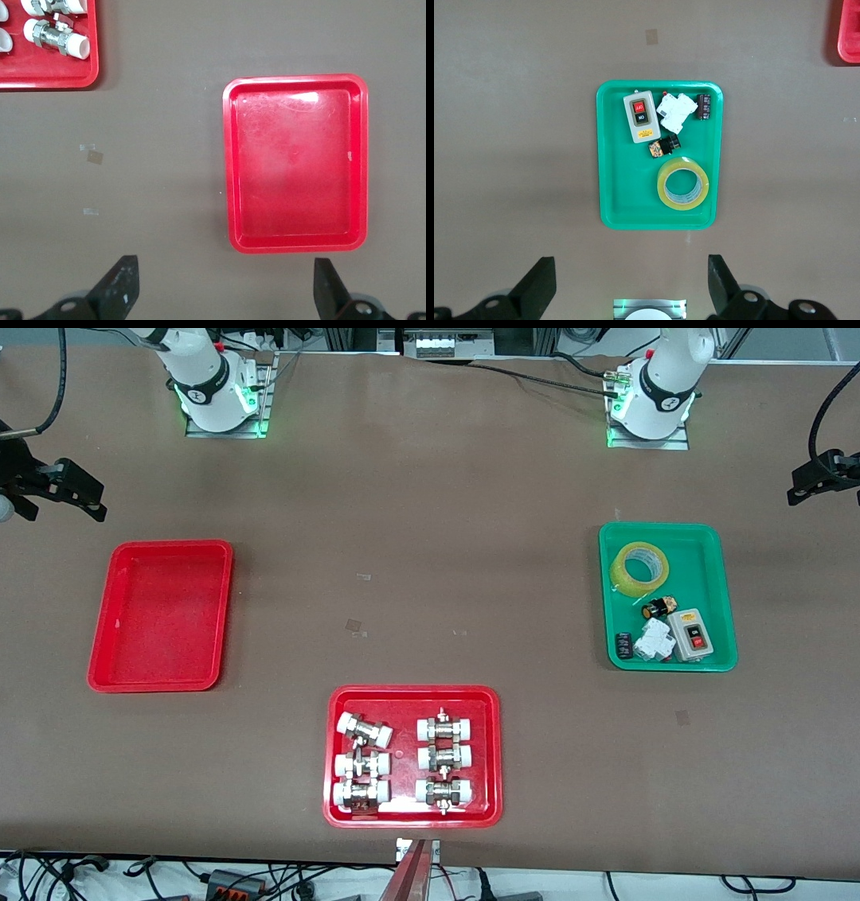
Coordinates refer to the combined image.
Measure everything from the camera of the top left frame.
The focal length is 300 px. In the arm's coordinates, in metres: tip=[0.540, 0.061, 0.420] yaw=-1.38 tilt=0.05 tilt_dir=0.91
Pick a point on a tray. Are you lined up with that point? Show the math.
Tray: pixel (295, 162)
Spot straight below the gripper: (248, 168)
Error right in the image ≈ 0.091 m
Error up in the image ≈ 0.011 m
Image right, in the arm's axes = (cos(yaw), sin(yaw)) = (cos(-1.38), sin(-1.38)) = (0.190, -0.982)
Image up, in the arm's axes = (-sin(yaw), cos(yaw)) = (0.982, 0.190)
Move = error right * image right + error up * image up = 0.091 * (0.190, -0.982) + 0.011 * (0.982, 0.190) = (0.028, -0.087) m
Goal = tip + move = (0.540, 0.061) + (0.028, -0.087) = (0.568, -0.026) m
Distance to move = sqrt(0.028^2 + (-0.087)^2) = 0.091 m
Lined up (within 0.02 m)? 0.091 >= 0.02, so no
